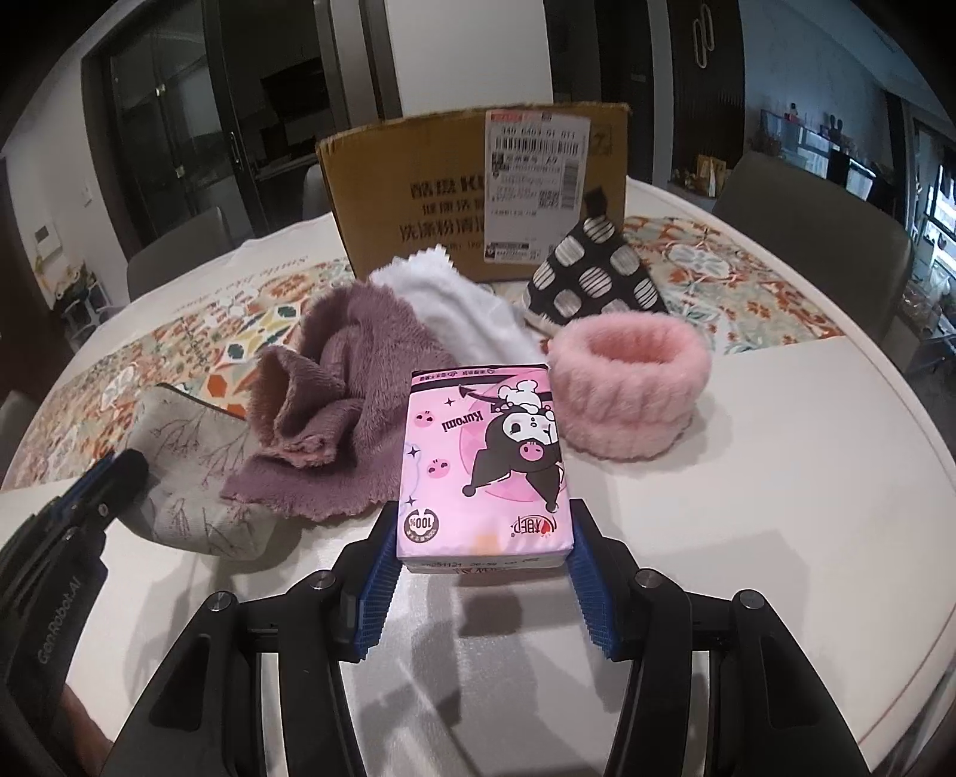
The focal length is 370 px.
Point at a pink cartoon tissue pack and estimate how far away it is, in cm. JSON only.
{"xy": [483, 500], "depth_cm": 9.9}
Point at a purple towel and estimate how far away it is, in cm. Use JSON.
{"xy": [327, 408], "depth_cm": 17.0}
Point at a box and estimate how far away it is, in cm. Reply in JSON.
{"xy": [403, 181], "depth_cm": 22.6}
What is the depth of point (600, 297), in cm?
20.2
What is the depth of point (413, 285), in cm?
17.0
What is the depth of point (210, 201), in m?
2.015
